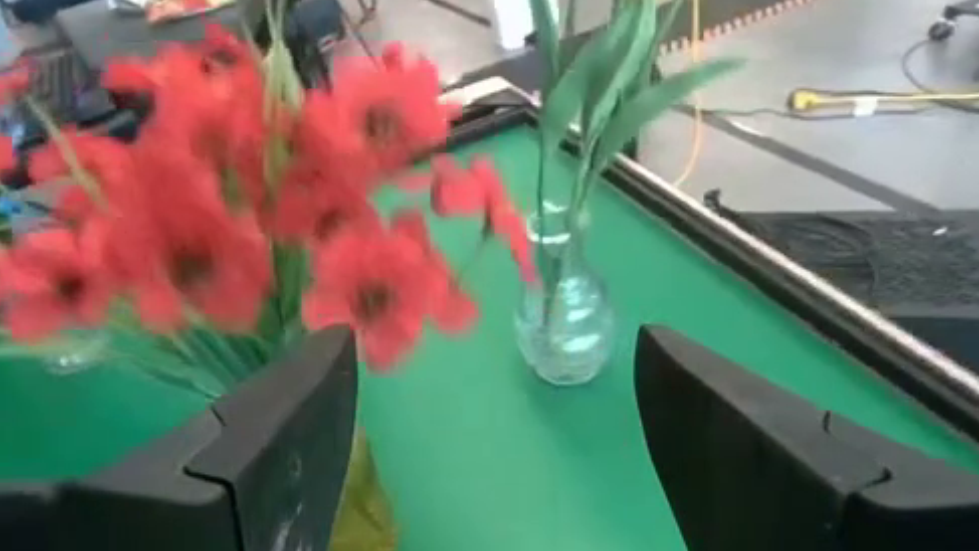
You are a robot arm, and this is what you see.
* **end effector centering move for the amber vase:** 5.4 cm left; 23.6 cm down
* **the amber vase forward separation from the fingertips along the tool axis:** 19.9 cm
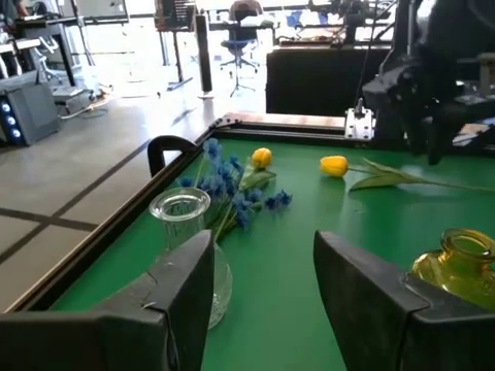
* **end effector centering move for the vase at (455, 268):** 14.3 cm right; 7.5 cm down
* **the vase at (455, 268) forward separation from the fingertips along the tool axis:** 10.1 cm
